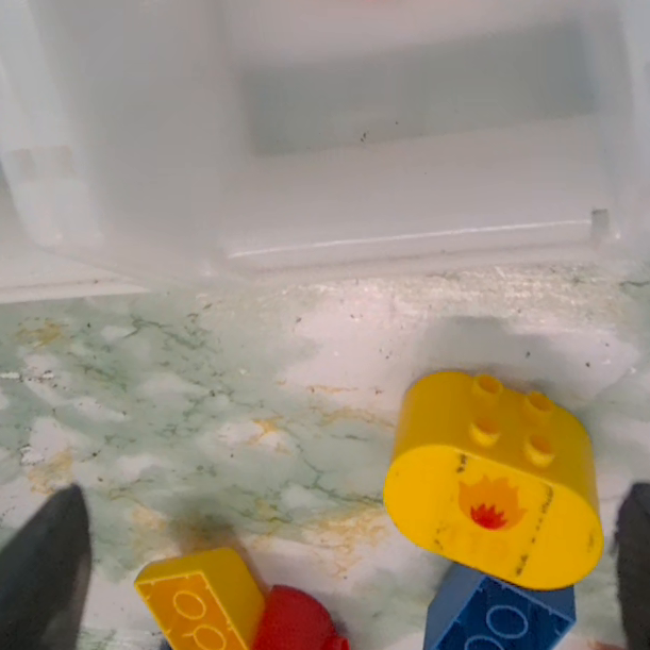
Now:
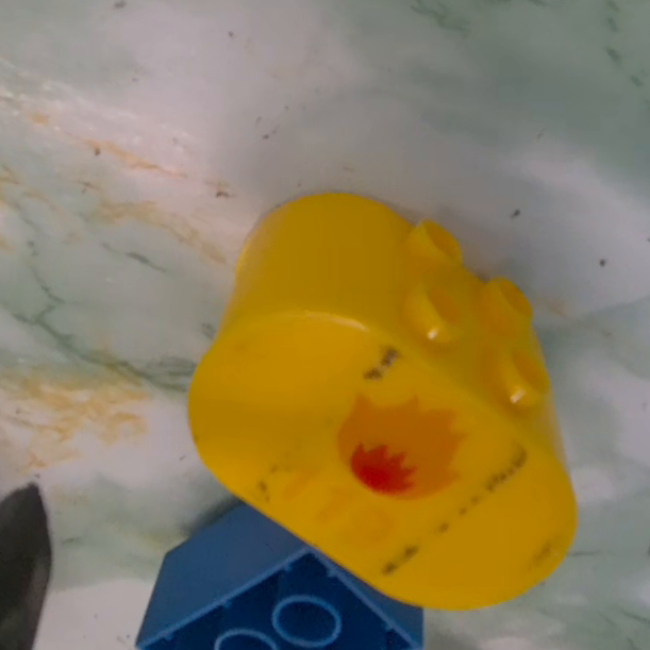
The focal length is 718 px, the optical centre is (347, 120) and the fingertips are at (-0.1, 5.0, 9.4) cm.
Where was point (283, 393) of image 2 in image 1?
[424, 491]
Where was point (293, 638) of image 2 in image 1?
[504, 635]
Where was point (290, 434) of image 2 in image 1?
[437, 511]
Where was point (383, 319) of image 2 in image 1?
[456, 440]
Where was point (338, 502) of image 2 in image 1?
[476, 540]
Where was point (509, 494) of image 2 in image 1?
[555, 512]
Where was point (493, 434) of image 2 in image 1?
[530, 483]
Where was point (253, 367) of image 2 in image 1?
[405, 483]
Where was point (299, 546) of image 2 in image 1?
[476, 573]
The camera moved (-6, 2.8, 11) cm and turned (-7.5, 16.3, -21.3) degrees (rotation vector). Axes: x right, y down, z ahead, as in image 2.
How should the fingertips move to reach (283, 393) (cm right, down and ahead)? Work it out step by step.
Match in image 1: (424, 491)
Lens distortion: small, but non-square pixels can throw off triangulation
Estimated depth ≈ 10.3 cm
Right of the camera ≈ -0.9 cm
Down from the camera ≈ 3.7 cm
Offset = (right, down, depth) - fingertips = (-0.9, 3.7, 10.3) - (-0.1, 5.0, 9.4) = (-0.8, -1.3, 0.9) cm
If I closed now, would that point be between the fingertips? maybe
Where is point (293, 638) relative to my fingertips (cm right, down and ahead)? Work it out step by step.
Match in image 1: (504, 635)
Lens distortion: small, but non-square pixels can throw off triangulation
Estimated depth ≈ 13.7 cm
Right of the camera ≈ -1.1 cm
Down from the camera ≈ 9.3 cm
Offset = (right, down, depth) - fingertips = (-1.1, 9.3, 13.7) - (-0.1, 5.0, 9.4) = (-1.0, 4.3, 4.3) cm
If I closed now, would that point be between the fingertips? no
